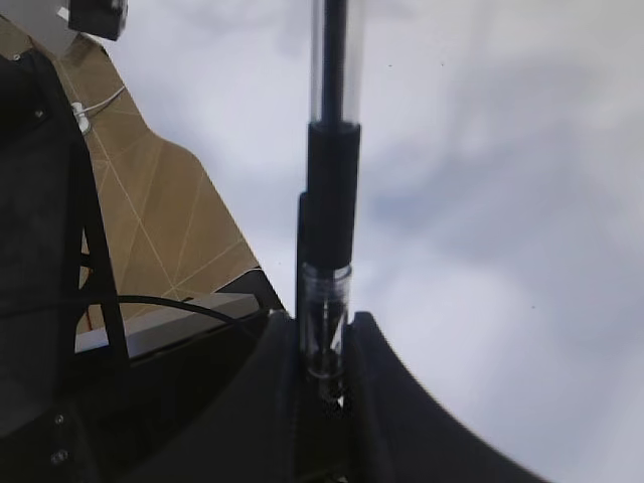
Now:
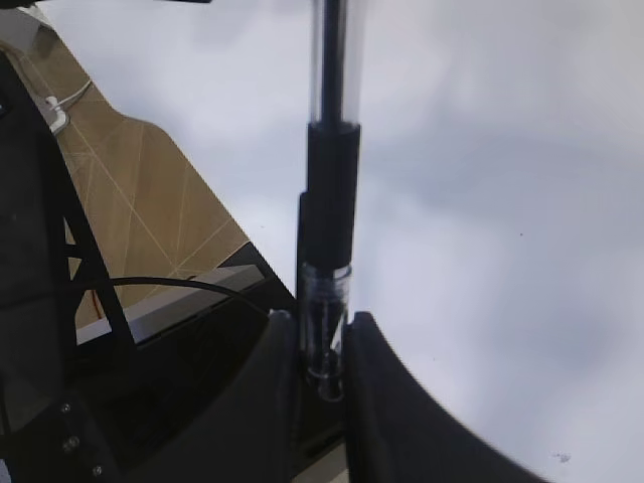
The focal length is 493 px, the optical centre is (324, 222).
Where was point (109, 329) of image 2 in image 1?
[106, 342]
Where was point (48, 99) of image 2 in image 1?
[74, 104]
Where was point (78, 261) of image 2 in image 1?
[89, 270]
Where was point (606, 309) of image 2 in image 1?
[611, 391]
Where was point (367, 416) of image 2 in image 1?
on the gripper
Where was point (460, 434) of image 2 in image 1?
on the gripper
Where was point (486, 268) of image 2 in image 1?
[496, 333]
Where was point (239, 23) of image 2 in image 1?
[282, 65]
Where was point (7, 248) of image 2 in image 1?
[23, 249]
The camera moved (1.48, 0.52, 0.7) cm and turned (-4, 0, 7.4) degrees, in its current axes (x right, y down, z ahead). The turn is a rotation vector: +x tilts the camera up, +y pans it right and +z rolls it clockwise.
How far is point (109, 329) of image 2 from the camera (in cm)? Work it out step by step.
Same point in image 1: (106, 342)
Lens distortion: small
With the camera's turn undone = (106, 342) rotated by (4, 0, -7.4) degrees = (124, 333)
Parallax in x = 124 − 109 = 15 px
Pixels from centre = 124 − 324 = -200 px
Depth = (focal length × move right − pixels from centre × move ahead) ÷ parallax = (493 × 1.48 − (-200) × 0.7) ÷ 15 = (729.64 − (-140)) ÷ 15 = 869.64 ÷ 15 = 58.0 cm
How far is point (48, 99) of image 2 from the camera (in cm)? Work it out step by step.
Same point in image 1: (74, 104)
Lens distortion: small
With the camera's turn undone = (74, 104) rotated by (4, 0, -7.4) degrees = (54, 101)
Parallax in x = 54 − 48 = 6 px, too small to triangulate
Depth ≈ 150.5 cm
